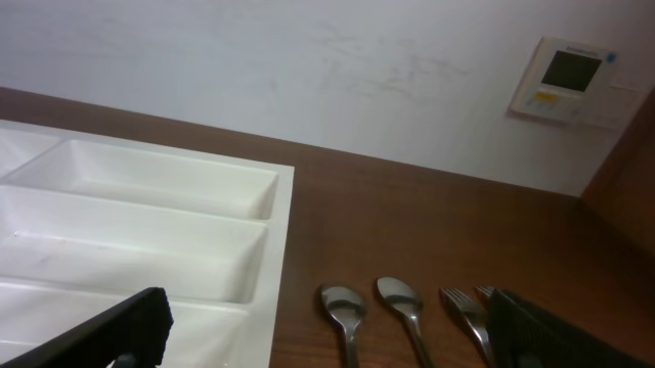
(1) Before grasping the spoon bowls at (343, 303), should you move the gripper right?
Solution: yes
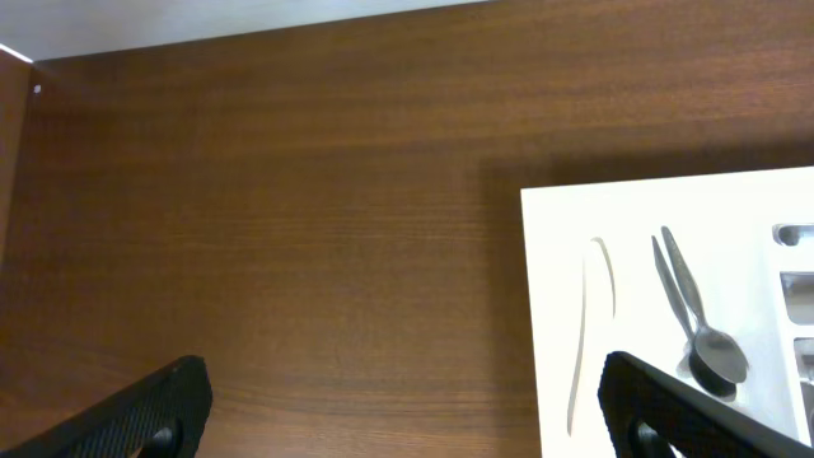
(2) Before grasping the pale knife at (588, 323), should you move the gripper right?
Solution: yes
